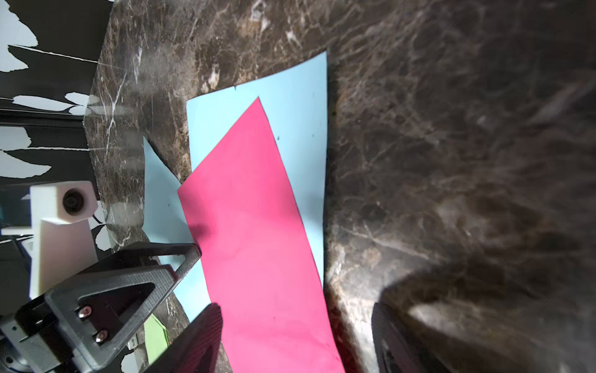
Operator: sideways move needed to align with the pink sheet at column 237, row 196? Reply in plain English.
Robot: The left-right offset of the pink sheet at column 237, row 196 with respect to the end effector is 4.4 centimeters left.
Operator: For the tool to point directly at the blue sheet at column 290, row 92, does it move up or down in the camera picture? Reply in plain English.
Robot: To face the blue sheet at column 290, row 92 head-on, the arm should shift in its camera frame up.
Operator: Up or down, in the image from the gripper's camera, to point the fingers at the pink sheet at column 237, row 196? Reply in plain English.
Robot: In the wrist camera frame, the gripper points at the pink sheet at column 237, row 196 by going up.
